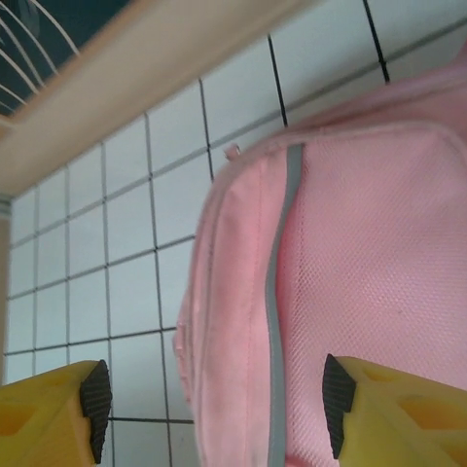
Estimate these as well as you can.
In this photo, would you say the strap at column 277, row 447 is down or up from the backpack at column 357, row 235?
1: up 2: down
2

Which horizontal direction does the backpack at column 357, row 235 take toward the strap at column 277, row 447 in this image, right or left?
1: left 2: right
1

